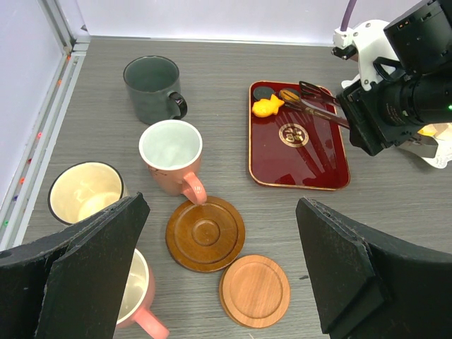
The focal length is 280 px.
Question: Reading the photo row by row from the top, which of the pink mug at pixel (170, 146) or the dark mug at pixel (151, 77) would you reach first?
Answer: The dark mug.

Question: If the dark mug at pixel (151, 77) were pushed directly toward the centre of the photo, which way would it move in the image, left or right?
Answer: Right.

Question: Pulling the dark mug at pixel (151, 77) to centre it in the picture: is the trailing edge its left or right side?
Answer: Left.

